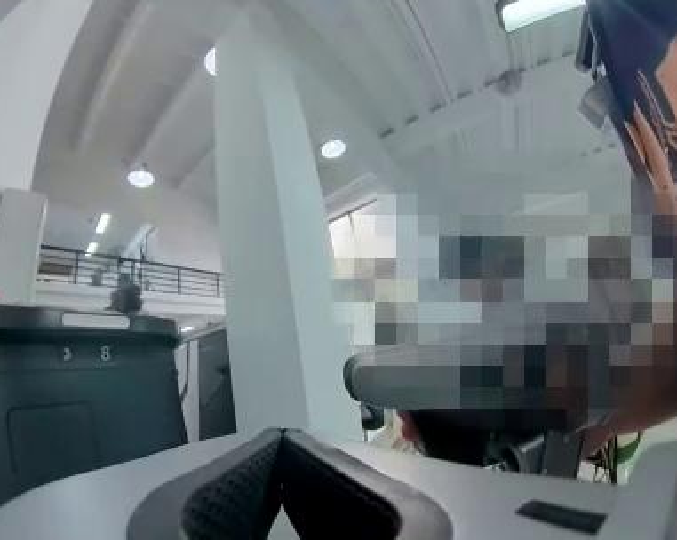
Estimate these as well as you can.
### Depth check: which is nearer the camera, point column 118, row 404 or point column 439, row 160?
Point column 118, row 404.

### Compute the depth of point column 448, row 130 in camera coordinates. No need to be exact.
Roughly 204 centimeters.

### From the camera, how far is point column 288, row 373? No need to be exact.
Roughly 50 centimeters.

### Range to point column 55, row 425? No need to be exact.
Roughly 25 centimeters.

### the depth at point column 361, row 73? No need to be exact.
Roughly 156 centimeters.

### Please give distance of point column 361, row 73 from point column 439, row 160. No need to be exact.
Roughly 109 centimeters.

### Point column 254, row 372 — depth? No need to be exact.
Roughly 55 centimeters.

